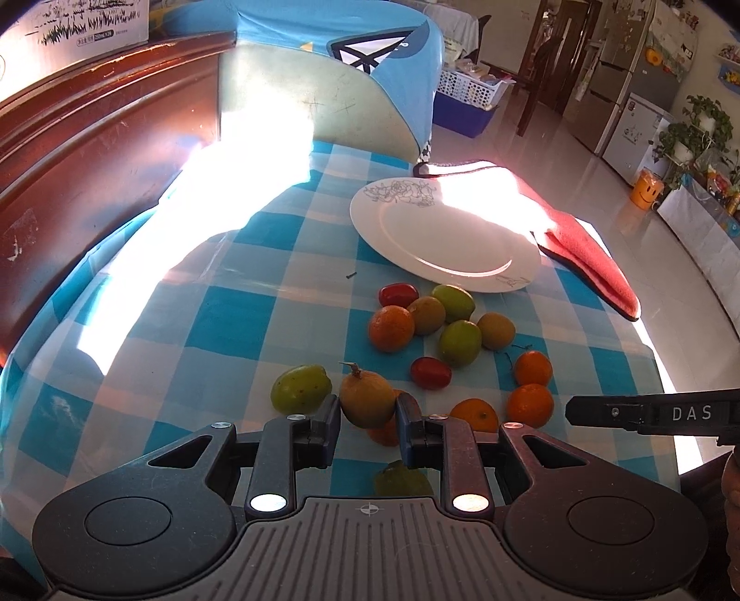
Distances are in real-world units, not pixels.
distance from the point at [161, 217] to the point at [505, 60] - 477.0 cm
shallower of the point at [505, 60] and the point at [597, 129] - the point at [597, 129]
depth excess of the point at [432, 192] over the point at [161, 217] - 9.1 cm
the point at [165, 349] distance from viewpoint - 21.2 cm
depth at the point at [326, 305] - 26.3 cm
